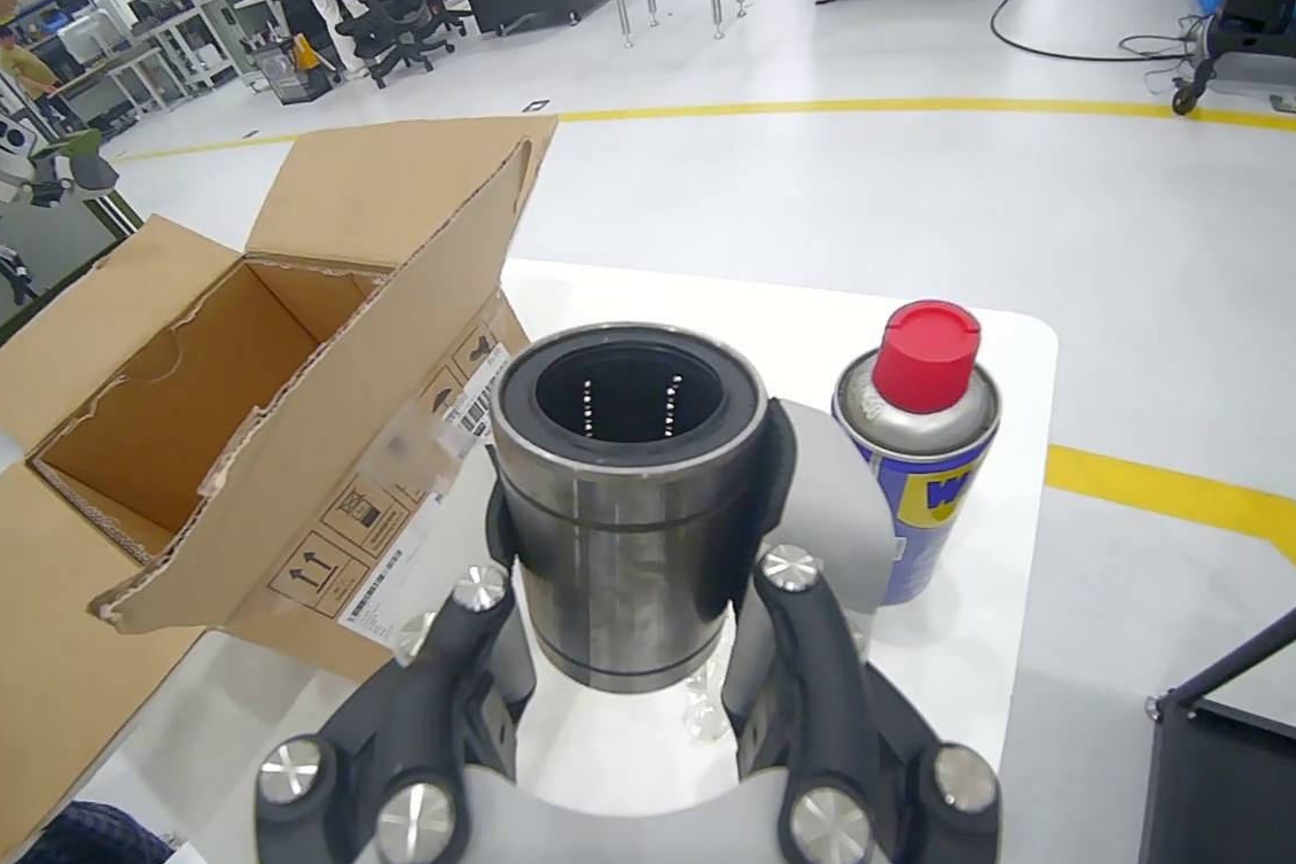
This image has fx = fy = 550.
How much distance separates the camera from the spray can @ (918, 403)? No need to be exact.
20 cm

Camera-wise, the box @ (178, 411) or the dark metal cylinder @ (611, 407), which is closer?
the dark metal cylinder

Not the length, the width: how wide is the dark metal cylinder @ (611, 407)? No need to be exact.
4 cm

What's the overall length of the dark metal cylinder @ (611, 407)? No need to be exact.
8 cm

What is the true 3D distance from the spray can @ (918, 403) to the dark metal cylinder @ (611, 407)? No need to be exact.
14 cm

